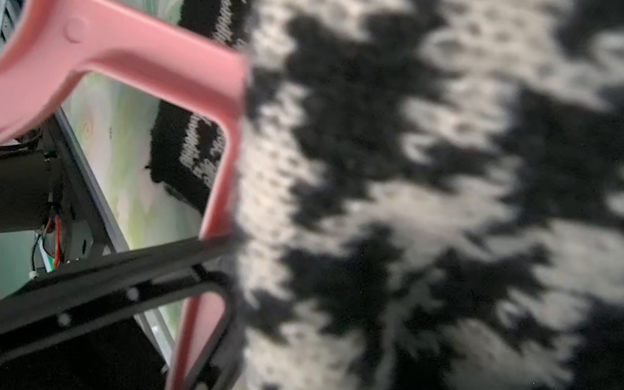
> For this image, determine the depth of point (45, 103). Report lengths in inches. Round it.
4 inches
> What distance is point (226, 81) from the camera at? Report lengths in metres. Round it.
0.11 metres
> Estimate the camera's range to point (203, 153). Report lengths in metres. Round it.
0.22 metres
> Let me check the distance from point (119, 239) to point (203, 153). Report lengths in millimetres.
146 millimetres
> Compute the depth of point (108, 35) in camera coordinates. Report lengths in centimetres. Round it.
10 centimetres
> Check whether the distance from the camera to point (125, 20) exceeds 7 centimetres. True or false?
true
